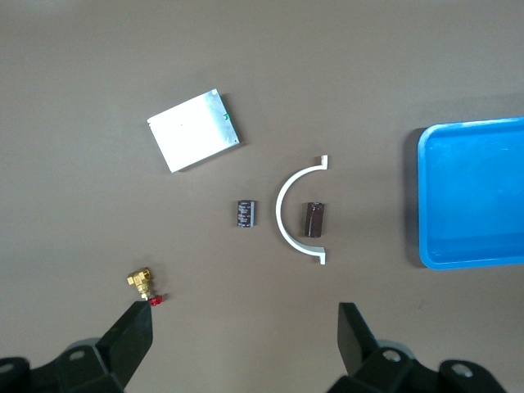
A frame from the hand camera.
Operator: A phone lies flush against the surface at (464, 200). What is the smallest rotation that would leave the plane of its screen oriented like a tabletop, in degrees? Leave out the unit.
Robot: 1
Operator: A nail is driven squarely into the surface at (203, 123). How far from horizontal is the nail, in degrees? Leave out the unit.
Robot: 89
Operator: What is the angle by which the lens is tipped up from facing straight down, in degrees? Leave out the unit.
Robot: 7
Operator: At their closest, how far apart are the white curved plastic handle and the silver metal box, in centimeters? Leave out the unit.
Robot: 11.1
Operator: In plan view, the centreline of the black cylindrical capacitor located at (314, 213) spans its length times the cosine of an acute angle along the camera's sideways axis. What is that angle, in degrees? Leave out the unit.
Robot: 87
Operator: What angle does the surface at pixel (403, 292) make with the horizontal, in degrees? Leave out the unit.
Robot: 0
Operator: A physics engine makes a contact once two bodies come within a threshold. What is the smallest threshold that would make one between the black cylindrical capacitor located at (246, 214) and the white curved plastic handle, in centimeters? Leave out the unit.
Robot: 3.9
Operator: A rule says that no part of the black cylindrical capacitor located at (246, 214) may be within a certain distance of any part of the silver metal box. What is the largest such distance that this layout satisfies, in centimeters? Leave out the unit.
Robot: 9.2
